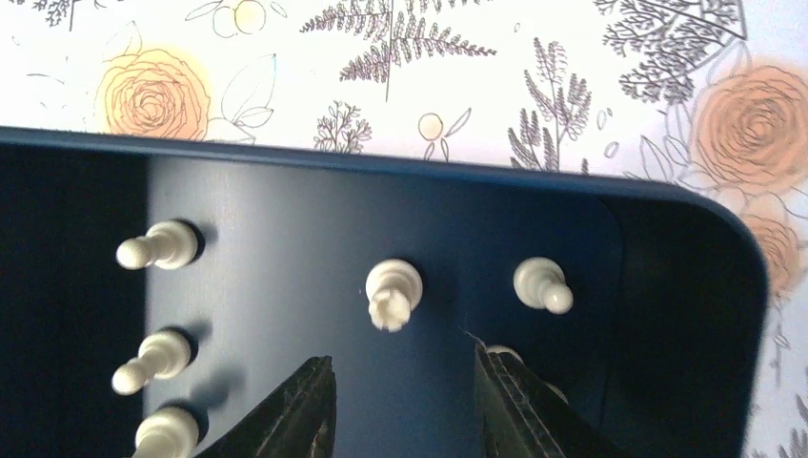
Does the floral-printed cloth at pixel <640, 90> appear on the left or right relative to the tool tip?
Right.

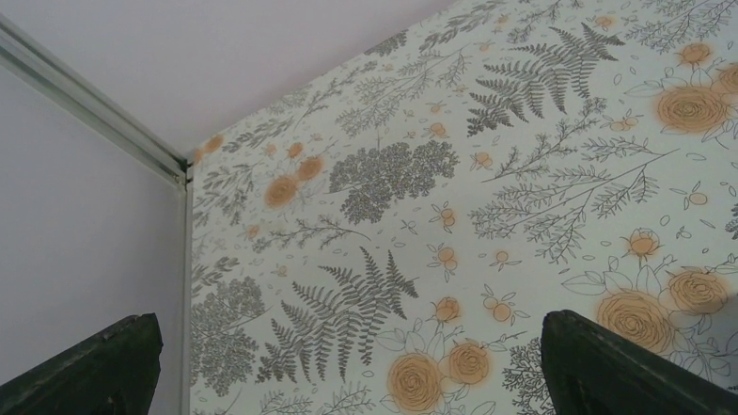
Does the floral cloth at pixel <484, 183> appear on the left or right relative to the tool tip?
Right.

